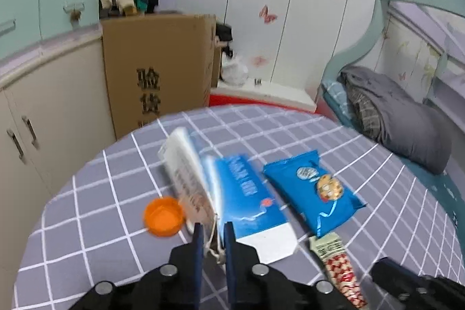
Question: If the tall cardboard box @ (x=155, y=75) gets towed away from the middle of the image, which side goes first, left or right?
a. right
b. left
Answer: b

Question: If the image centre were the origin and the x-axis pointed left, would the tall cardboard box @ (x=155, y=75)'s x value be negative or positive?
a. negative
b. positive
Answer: b

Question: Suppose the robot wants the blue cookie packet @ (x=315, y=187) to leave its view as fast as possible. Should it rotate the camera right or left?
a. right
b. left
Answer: b

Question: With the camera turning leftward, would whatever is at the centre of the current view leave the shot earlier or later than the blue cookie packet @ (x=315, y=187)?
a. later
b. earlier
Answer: a

